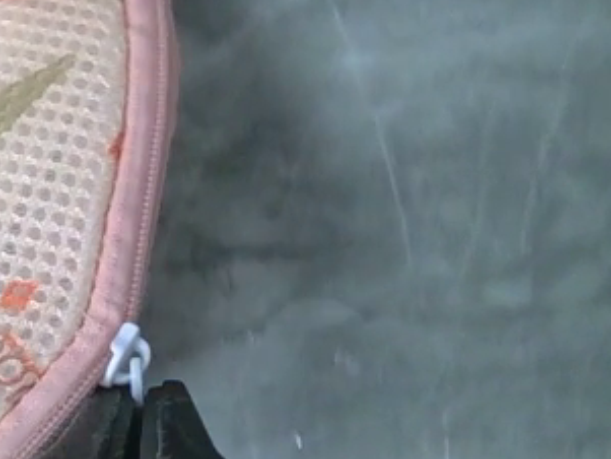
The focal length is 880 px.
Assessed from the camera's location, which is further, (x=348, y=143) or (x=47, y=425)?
(x=348, y=143)

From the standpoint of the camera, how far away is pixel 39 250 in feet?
0.477

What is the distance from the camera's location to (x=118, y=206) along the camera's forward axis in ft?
0.474

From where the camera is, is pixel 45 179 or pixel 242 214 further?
pixel 242 214

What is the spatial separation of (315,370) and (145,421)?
8.6 cm

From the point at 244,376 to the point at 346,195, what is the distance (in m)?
0.047

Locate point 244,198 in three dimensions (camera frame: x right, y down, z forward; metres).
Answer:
(-0.015, -0.007, 0.203)

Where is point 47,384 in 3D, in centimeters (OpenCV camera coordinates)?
(-4.1, 2.5, 13.5)

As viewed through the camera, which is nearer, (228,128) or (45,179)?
(45,179)

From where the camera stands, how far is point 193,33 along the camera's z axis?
205mm

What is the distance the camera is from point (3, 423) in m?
0.134

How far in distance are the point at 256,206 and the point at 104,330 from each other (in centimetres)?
7.2

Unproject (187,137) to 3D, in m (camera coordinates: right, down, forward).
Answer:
(-0.028, -0.021, 0.205)

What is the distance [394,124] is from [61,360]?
95mm

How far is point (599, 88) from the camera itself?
19.3cm

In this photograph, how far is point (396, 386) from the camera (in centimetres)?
19.8

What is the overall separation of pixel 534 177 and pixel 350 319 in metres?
0.049

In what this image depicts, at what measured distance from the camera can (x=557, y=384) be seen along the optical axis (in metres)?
0.194

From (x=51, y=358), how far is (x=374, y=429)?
0.087 metres

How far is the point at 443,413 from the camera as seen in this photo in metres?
0.197

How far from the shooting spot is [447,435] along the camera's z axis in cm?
19.7
